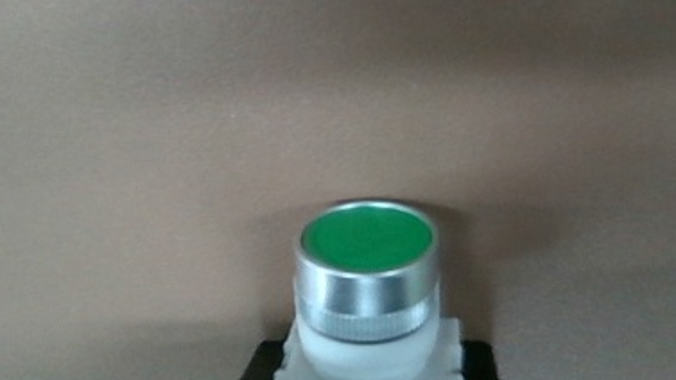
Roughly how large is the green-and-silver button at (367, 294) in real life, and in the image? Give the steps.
True size ≈ 2.8 cm
Endpoints: (367, 201), (367, 345)
Size in the image = 345 − 201 = 144 px
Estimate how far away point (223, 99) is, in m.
0.14
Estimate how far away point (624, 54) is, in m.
0.13
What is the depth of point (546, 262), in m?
0.14
